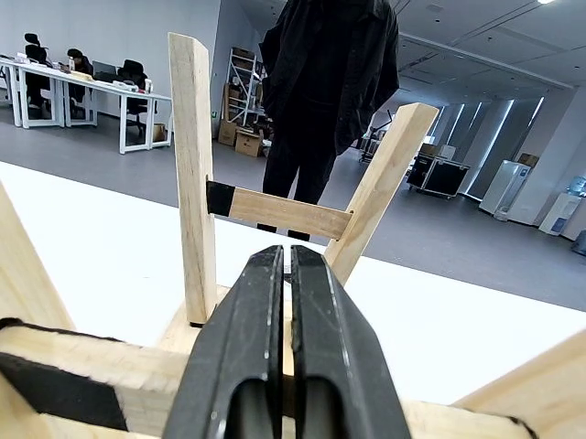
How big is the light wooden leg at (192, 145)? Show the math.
Actual size ≈ 19.7 cm
Edge pixels: (188, 37), (199, 324)
Size in pixels = √((199 - 188)² + (324 - 37)²) = 287 px
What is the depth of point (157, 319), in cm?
24.7
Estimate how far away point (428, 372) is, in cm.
26.2
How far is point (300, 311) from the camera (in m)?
0.06
